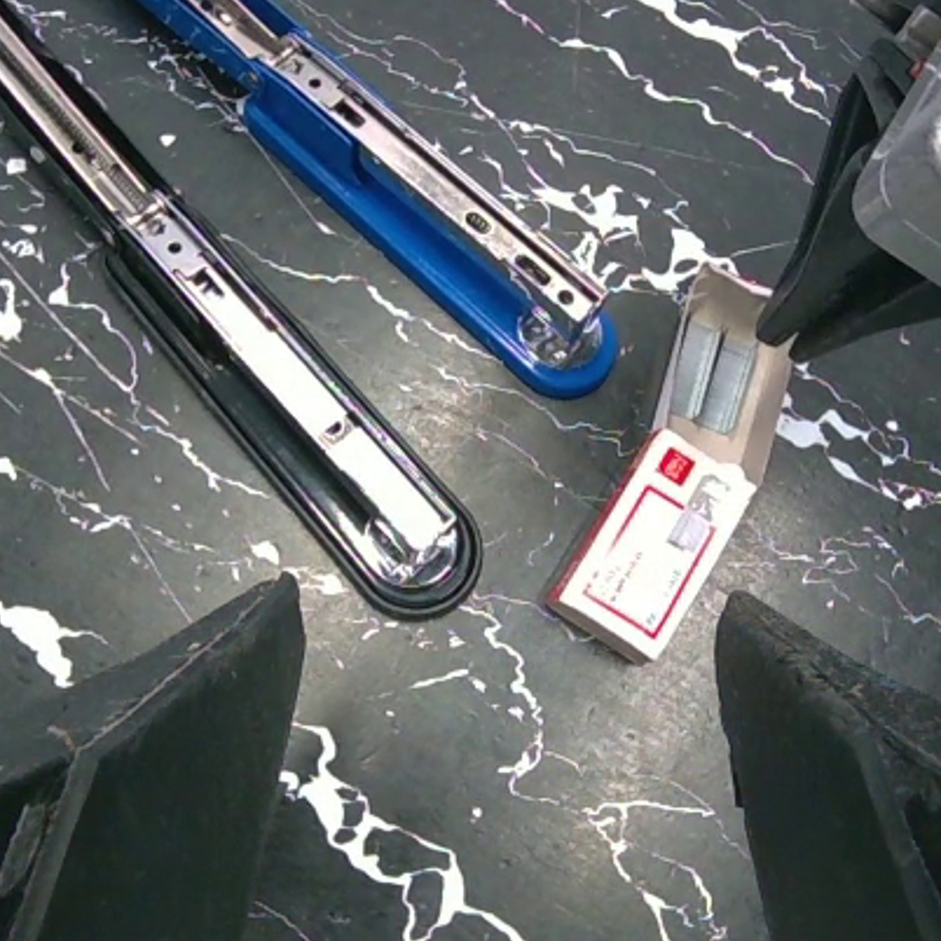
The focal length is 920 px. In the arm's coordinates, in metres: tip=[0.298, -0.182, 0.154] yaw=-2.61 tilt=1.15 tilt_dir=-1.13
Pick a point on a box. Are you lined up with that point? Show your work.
Box: at (628, 586)
Going straight down, the gripper lands at: (421, 680)
Offset right in the picture ~ 0.061 m
Offset up in the picture ~ 0.028 m
Picture right, in the arm's axes = (cos(yaw), sin(yaw)) = (cos(-2.61), sin(-2.61)) = (-0.862, -0.507)
Picture up, in the arm's axes = (-sin(yaw), cos(yaw)) = (0.507, -0.862)
Move = offset right * picture right + offset up * picture up = 0.061 * (-0.862, -0.507) + 0.028 * (0.507, -0.862) = (-0.038, -0.055) m
Target = tip + move = (0.298, -0.182) + (-0.038, -0.055) = (0.260, -0.237) m
Distance to move = sqrt((-0.038)**2 + (-0.055)**2) = 0.067 m
Lined up (within 0.02 m)? 0.067 >= 0.02, so no
